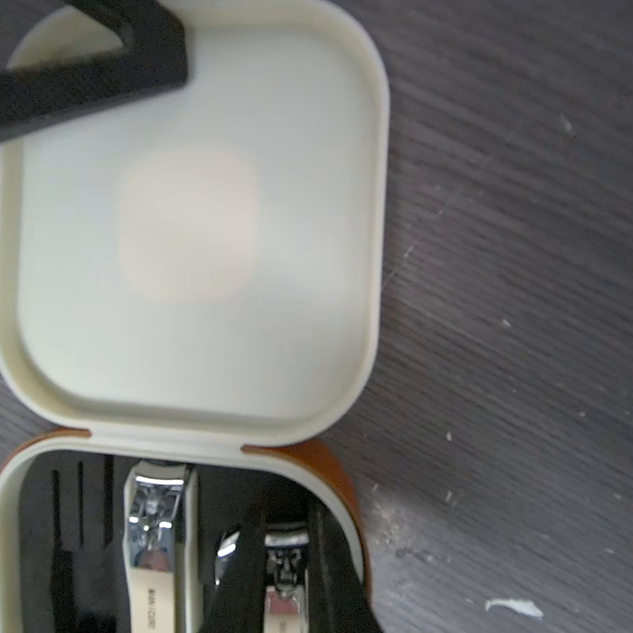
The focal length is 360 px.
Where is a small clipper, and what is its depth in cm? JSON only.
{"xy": [154, 486], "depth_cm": 9.5}
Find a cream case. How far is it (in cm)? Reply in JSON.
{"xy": [190, 214], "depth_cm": 9.0}
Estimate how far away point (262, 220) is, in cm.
9.0
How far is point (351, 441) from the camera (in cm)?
10.4
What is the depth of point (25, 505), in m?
0.104
